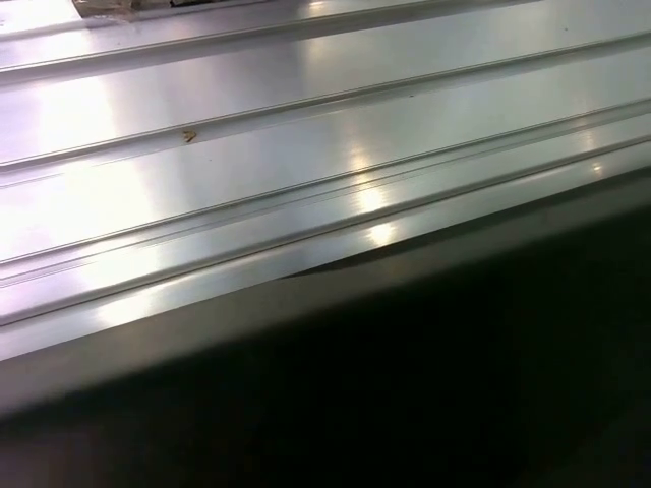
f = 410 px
The range from the camera to the surface at [413, 105] is 215 mm.
The range from the camera to the surface at [86, 64] is 180 mm.
Along the camera's viewing axis, the surface at [52, 164] is 176 mm out.
The estimated depth of the surface at [330, 69] from the camera is 205 mm.
The distance from the camera to the surface at [248, 34] is 197 mm.
From the look of it, the surface at [221, 112] is 192 mm from the camera.
